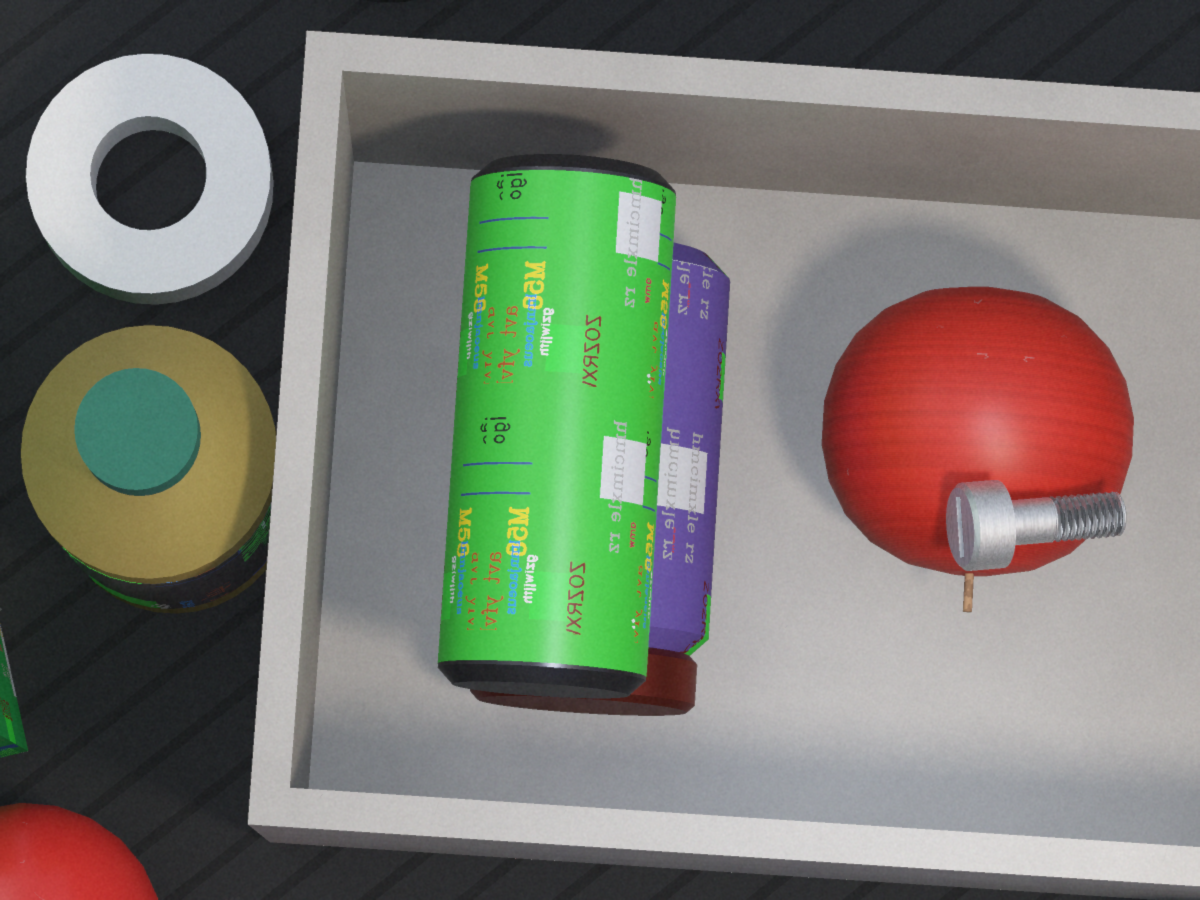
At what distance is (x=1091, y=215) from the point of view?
1.190m

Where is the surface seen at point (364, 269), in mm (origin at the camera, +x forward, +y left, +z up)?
(1182, 66, 50)

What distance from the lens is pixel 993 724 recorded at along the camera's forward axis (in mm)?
1171

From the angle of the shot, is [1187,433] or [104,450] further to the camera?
[1187,433]

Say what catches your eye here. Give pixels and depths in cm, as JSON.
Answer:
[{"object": "bolt", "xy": [1012, 523], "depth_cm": 108.2}, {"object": "bottle", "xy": [154, 467], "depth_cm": 103.4}]

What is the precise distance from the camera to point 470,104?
1.100 meters

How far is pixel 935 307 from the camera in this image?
1118 mm

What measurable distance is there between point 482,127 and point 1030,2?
6.86 inches

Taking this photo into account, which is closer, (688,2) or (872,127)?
(872,127)

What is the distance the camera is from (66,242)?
45.82 inches

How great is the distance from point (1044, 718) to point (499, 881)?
0.157 m

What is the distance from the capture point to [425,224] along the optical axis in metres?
1.184

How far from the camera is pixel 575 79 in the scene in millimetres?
1071

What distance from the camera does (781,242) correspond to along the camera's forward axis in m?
1.187

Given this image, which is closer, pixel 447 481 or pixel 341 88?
pixel 341 88

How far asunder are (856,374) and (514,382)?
0.106 meters

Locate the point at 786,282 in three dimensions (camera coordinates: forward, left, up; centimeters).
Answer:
(118.5, -5.2, 4.7)

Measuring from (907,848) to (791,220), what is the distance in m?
0.215
